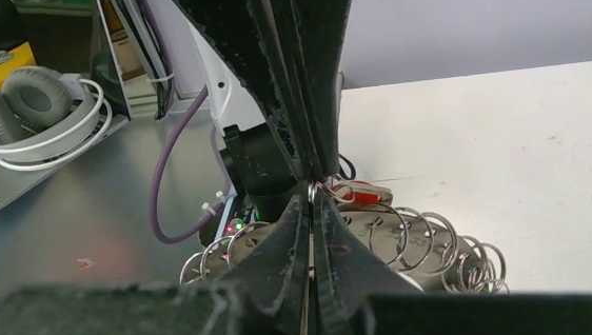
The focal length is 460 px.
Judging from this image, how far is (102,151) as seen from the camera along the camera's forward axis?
2.289 feet

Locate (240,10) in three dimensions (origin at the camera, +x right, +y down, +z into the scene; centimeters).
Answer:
(-1.1, -3.1, 8.8)

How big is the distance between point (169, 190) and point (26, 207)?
0.206m

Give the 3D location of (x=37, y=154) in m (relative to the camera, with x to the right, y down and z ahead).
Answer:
(-0.355, -0.019, 0.638)

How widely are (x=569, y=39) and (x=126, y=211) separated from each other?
671mm

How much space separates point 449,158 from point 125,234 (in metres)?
0.387

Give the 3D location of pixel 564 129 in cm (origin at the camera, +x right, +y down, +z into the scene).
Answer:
(31.2, -4.5, 51.1)

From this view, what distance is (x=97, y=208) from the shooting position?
595mm

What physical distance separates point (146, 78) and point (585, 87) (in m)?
0.635

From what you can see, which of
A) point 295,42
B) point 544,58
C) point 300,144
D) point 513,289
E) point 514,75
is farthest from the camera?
point 544,58

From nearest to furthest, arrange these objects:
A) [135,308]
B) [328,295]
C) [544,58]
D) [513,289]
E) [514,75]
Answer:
[135,308] → [328,295] → [513,289] → [514,75] → [544,58]

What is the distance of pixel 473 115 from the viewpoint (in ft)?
1.854

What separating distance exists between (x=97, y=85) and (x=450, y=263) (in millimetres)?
583

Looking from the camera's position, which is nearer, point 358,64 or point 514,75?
point 514,75

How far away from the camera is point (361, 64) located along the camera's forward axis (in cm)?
72.9

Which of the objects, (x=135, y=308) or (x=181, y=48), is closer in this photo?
(x=135, y=308)

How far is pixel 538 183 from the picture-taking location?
1.499 ft

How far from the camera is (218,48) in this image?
0.095 m

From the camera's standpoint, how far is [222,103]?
0.391m

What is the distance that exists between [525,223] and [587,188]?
81mm

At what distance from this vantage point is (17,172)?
0.662 metres

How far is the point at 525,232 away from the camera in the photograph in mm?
418

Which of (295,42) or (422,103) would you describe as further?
(422,103)
